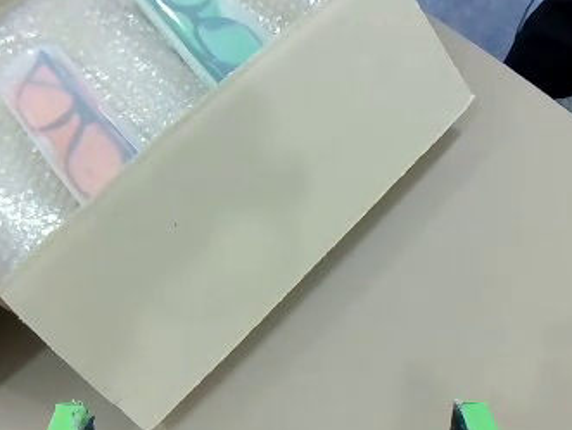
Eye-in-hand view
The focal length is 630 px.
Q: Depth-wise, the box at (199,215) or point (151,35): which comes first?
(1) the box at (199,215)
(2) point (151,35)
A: 1
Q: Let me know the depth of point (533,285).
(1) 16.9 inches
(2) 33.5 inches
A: 1
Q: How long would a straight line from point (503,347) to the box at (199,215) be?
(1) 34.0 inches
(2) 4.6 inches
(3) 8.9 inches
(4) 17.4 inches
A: 3
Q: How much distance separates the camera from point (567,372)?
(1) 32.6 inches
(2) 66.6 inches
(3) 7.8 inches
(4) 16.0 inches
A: 4
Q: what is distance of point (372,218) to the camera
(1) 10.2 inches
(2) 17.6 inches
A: 2
